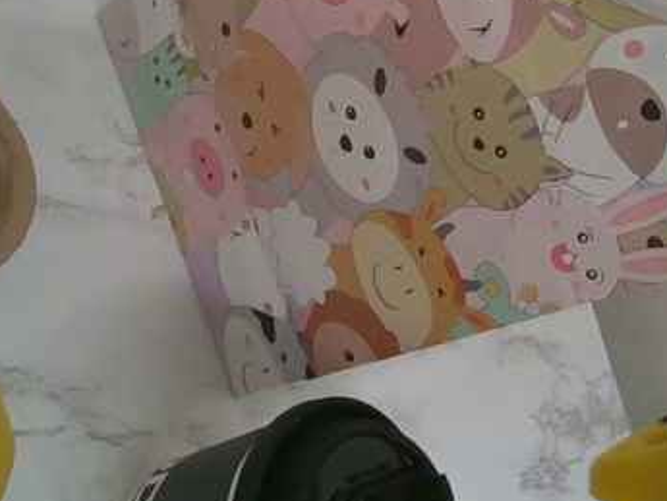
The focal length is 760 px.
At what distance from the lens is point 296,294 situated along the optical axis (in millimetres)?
337

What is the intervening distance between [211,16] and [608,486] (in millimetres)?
252

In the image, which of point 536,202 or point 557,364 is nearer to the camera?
point 536,202

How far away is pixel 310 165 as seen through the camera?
309 mm

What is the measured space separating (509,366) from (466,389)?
0.057 meters

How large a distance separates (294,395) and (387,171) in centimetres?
17.2

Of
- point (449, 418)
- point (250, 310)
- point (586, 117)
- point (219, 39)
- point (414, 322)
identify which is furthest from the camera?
point (449, 418)

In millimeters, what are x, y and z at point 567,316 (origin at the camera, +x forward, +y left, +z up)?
(631, -197, -55)

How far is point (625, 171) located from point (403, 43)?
0.089m

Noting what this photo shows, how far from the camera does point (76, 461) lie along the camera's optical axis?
0.325m

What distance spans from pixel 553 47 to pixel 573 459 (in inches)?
16.97

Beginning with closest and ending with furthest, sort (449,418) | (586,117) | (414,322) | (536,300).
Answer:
(586,117) < (536,300) < (414,322) < (449,418)

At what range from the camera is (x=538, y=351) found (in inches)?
23.05

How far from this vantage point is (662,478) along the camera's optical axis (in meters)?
0.281

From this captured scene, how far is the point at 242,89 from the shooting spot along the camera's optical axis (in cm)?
32.6

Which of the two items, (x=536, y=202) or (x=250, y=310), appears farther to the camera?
(x=250, y=310)

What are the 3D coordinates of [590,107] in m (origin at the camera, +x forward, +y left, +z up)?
(0.224, -0.079, 0.044)

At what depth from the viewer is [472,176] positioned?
0.848ft

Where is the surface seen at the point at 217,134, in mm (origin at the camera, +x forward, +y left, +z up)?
(345, 52, 53)

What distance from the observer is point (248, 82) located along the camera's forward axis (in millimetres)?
321

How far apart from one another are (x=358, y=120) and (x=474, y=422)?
289 mm

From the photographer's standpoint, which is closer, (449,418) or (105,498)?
(105,498)

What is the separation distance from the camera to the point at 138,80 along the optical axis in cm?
37.5
